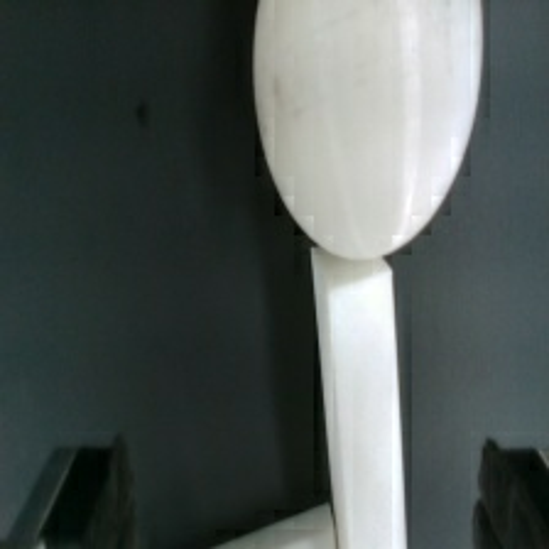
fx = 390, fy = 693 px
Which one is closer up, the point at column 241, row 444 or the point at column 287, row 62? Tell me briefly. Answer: The point at column 287, row 62.
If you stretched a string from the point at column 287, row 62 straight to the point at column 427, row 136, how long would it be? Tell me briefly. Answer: Approximately 3.7 cm.
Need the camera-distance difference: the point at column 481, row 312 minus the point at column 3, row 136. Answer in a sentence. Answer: It's 2.9 cm deeper.
